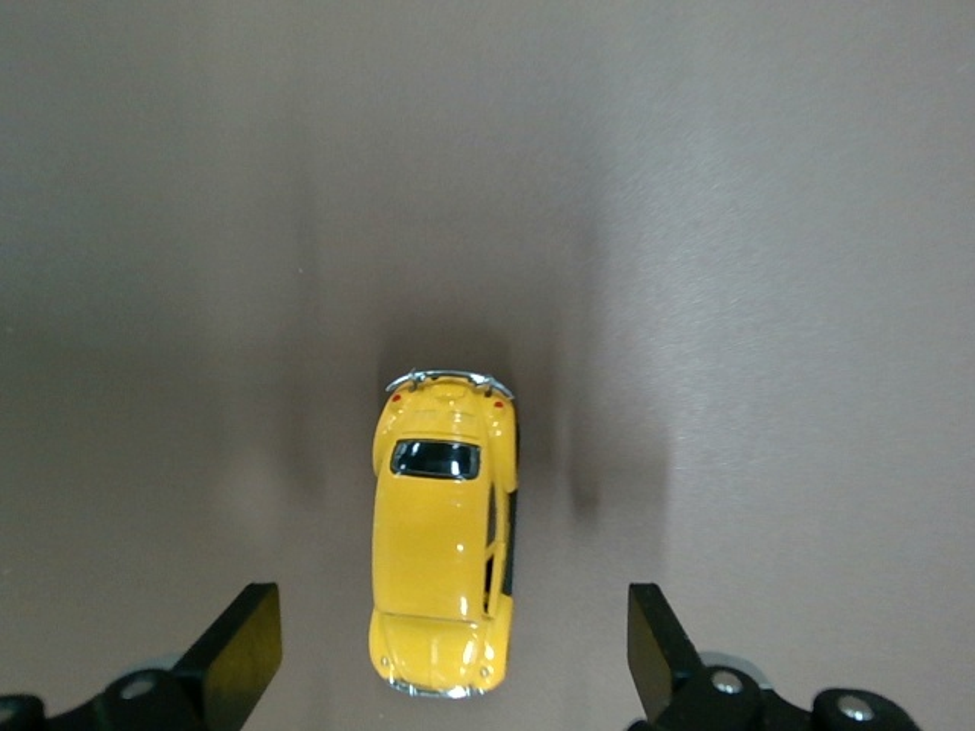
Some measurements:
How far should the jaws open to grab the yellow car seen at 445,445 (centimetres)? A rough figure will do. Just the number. 4
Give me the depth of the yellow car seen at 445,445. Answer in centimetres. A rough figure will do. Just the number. 17
